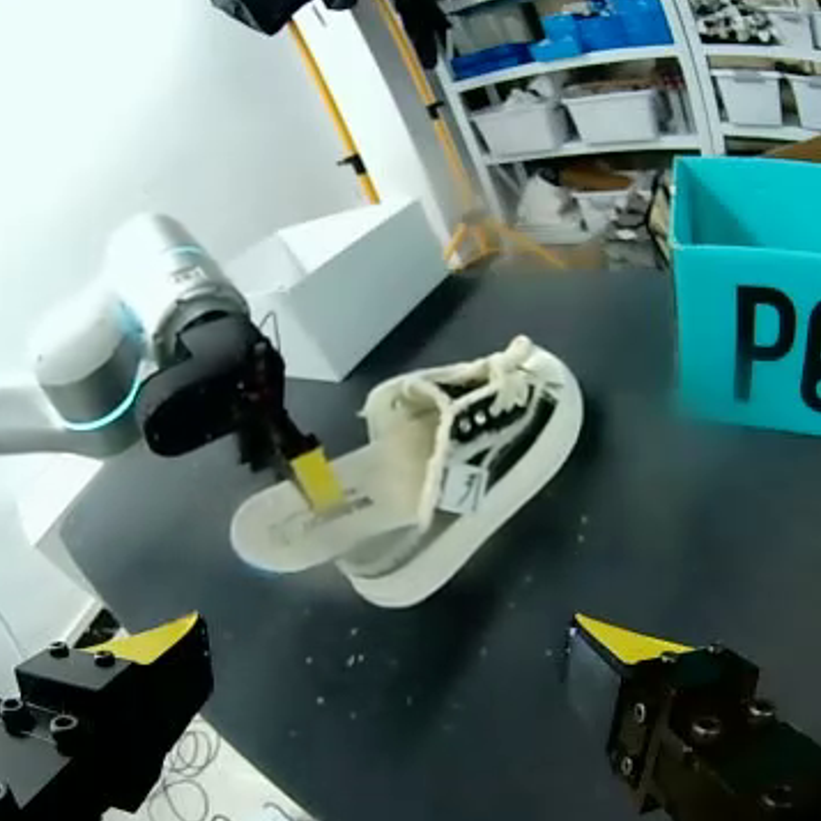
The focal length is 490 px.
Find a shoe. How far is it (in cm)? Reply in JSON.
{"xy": [467, 438], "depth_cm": 32.5}
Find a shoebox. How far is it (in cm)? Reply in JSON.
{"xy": [330, 284], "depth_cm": 57.3}
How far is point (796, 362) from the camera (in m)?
0.26
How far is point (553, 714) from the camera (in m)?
0.24
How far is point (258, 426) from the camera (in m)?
0.34
